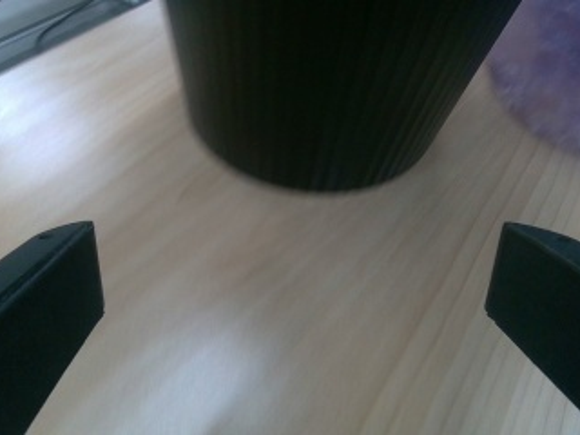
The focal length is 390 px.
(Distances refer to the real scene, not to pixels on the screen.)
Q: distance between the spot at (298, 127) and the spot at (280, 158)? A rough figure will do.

3 centimeters

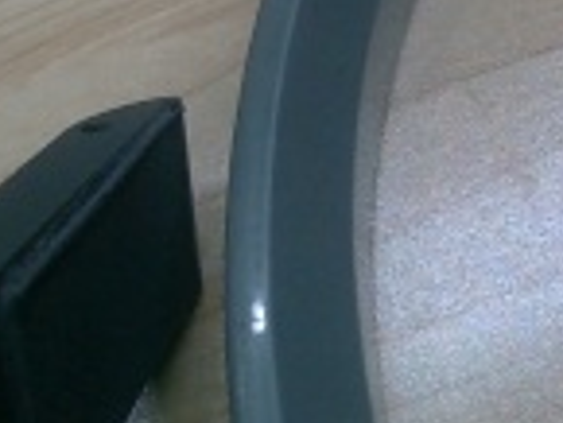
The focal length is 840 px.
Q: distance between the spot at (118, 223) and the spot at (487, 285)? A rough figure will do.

4 centimeters

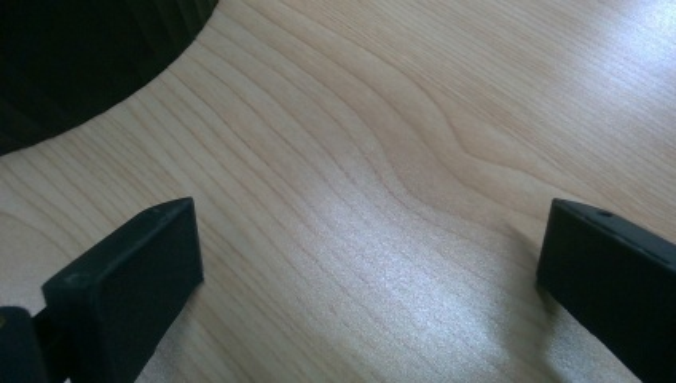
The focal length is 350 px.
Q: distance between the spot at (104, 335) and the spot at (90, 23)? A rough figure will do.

10 centimeters

